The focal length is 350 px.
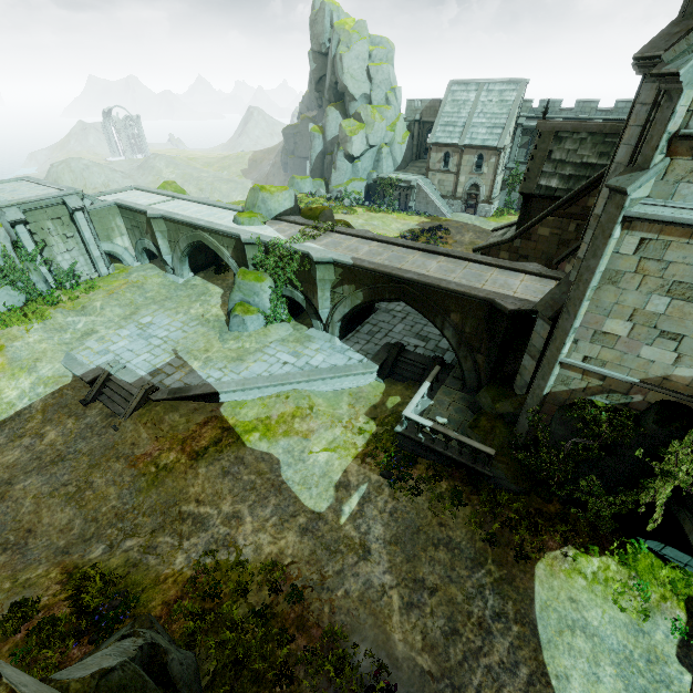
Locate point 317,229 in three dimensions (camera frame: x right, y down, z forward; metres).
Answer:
(-1.71, -6.84, 20.62)

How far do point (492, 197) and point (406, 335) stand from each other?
30249 mm

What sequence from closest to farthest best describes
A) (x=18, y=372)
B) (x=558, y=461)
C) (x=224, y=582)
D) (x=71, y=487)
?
(x=224, y=582)
(x=558, y=461)
(x=71, y=487)
(x=18, y=372)

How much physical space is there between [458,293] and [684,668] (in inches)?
512

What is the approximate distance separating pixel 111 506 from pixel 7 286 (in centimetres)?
1657

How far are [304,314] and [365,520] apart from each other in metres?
13.2

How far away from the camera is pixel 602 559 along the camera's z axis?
11.5m

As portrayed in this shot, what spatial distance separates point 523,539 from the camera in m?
12.0

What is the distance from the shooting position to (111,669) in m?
6.47

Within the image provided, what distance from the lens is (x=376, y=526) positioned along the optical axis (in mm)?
13085

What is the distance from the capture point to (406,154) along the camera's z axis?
47.0 meters

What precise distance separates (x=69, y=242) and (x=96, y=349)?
413 inches

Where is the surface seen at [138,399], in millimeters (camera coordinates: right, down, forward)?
(-9710, 2442, 16607)

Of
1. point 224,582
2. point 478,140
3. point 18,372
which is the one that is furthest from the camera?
point 478,140

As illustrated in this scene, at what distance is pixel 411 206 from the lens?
4407cm

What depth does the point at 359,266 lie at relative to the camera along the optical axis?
16.8 meters

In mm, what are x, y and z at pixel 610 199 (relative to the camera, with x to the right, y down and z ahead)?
(6517, -3629, 8703)

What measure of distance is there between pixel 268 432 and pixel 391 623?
8.67 m

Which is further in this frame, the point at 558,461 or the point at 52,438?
the point at 52,438

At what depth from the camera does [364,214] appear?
1621 inches

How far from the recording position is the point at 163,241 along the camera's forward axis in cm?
2541

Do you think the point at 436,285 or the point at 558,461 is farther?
the point at 436,285

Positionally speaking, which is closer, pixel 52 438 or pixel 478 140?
pixel 52 438
